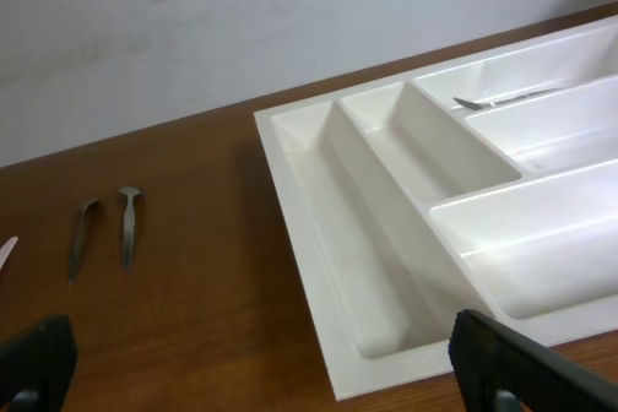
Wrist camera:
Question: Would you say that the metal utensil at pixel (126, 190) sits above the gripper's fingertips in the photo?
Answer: Yes

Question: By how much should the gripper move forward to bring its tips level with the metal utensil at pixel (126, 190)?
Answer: 357 millimetres

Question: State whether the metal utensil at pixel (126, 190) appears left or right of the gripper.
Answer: Left

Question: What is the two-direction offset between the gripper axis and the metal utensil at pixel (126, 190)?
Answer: 167 millimetres left; 135 millimetres down

